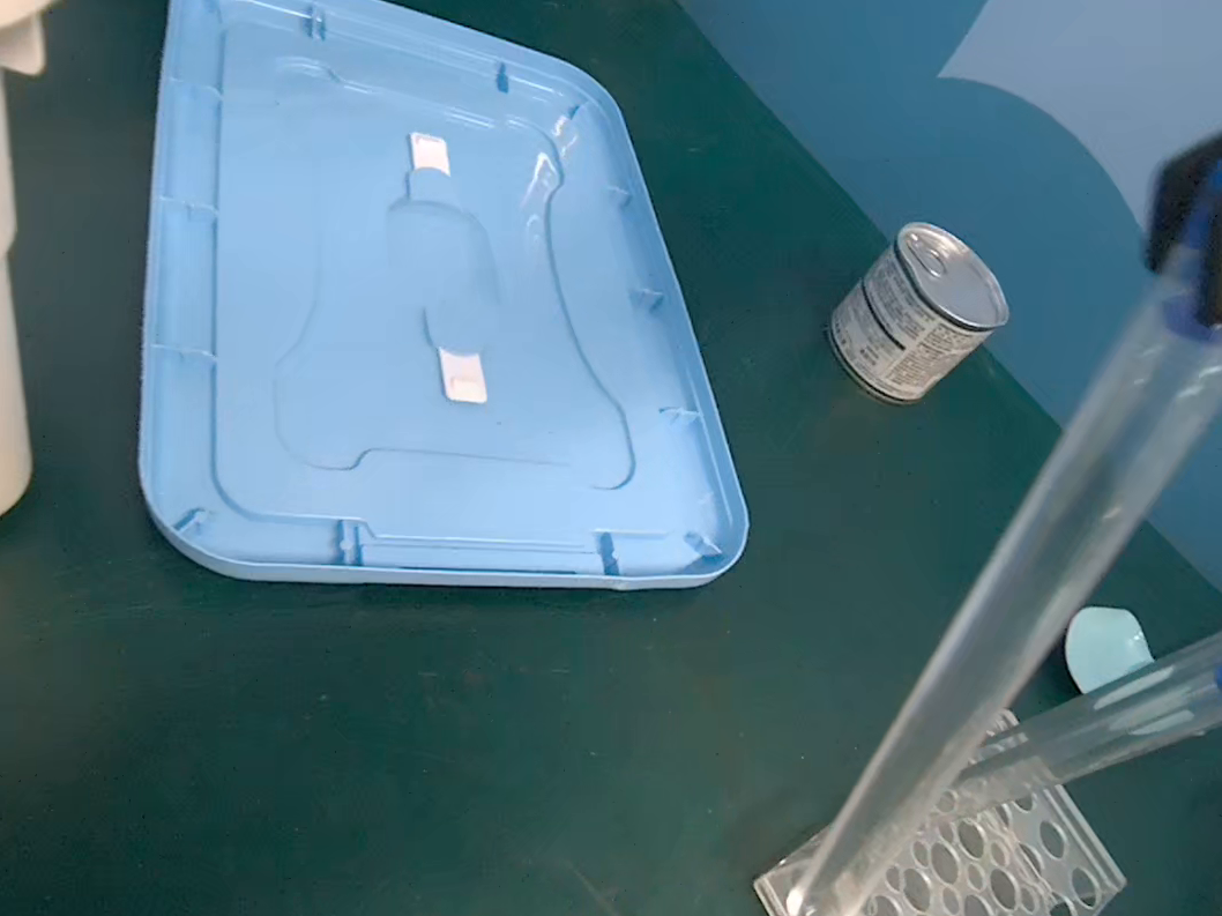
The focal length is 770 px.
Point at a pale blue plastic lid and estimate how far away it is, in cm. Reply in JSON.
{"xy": [404, 213], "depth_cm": 37.0}
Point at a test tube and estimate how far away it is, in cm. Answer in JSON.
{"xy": [1175, 367], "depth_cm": 10.9}
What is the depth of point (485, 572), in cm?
29.1
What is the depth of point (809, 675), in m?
0.340
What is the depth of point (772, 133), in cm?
56.7
